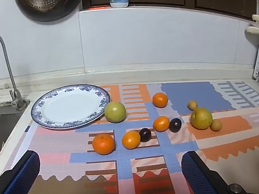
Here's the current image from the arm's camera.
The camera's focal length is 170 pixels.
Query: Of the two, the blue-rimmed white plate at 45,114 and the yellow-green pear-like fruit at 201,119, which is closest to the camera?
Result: yellow-green pear-like fruit
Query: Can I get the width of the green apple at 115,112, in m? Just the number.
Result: 0.049
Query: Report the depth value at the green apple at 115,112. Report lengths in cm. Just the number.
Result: 37.6
